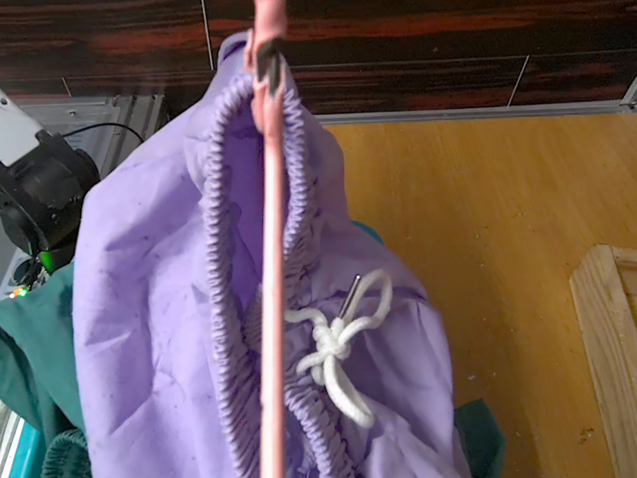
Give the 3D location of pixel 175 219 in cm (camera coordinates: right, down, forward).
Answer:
(-6.6, -0.8, 20.8)

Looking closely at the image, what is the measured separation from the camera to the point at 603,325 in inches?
17.59

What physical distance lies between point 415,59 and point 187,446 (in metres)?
0.624

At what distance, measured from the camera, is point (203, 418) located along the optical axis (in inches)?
7.64

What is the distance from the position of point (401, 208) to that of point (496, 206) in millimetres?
110

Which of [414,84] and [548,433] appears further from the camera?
[414,84]

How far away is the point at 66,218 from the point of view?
0.385 meters

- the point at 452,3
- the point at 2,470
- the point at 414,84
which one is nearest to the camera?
the point at 2,470

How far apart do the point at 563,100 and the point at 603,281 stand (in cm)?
41.1

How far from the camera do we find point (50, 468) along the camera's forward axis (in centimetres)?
27.5

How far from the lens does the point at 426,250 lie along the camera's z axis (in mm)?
534

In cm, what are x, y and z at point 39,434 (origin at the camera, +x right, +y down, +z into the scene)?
(-18.5, 12.1, 28.2)

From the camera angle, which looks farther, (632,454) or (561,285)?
(561,285)

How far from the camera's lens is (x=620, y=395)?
408mm

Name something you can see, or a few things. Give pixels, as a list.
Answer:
- pink hanger [271, 289]

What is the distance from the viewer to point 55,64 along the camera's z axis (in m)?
0.649

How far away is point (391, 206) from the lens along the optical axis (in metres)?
0.573

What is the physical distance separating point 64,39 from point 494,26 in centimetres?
59.6
